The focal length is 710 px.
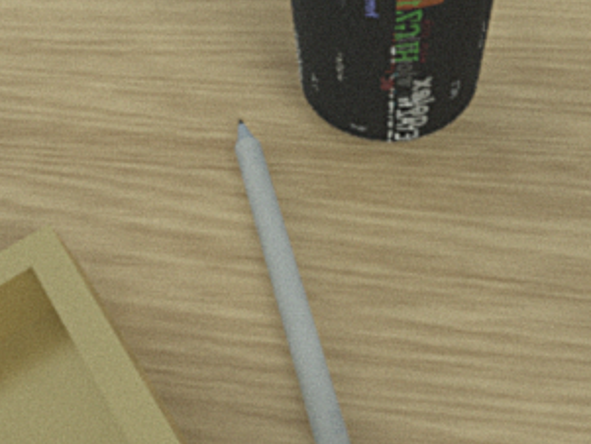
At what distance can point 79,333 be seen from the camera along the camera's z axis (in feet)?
0.514

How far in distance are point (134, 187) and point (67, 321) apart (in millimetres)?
55

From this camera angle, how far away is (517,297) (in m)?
0.177

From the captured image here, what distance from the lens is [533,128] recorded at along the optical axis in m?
0.202

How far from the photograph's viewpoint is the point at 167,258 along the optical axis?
19.1 centimetres

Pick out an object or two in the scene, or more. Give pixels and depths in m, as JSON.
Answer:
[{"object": "pen", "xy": [309, 364], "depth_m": 0.165}, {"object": "tray", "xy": [10, 419], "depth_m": 0.170}]

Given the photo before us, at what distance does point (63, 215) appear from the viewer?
0.658 ft

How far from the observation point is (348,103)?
0.617 feet

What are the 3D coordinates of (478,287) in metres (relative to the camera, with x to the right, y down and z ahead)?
(0.046, 0.017, 0.179)

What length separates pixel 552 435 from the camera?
0.524 ft

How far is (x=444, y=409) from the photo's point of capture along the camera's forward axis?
0.165 m

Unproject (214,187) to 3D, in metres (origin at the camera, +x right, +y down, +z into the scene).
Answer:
(-0.023, -0.010, 0.201)
